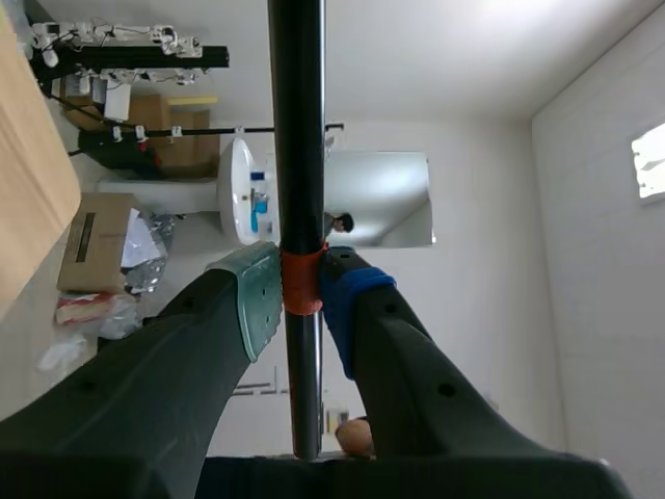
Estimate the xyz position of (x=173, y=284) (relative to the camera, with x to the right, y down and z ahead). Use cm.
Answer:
(-92.0, 20.4, 225.1)

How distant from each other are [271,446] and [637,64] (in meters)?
2.462

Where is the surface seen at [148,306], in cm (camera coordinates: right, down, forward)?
(-104.6, 32.2, 221.9)

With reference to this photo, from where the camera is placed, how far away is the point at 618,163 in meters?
1.828

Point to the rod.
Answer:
[298, 136]

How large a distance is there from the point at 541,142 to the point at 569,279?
83.5 centimetres

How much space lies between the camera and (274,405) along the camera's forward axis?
2.118m

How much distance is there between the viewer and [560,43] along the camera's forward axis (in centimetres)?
181.0

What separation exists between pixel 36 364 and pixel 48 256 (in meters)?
0.417

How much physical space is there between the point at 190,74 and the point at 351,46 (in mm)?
705

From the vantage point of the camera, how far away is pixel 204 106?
2164 millimetres

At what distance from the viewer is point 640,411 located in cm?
175.5

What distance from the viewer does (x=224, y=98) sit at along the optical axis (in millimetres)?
2105

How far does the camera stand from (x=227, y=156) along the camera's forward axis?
197.0 cm

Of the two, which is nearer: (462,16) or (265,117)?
(462,16)

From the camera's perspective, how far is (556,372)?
2.339 meters

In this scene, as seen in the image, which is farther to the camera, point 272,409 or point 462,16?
point 272,409

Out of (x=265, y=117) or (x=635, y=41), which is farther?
(x=265, y=117)
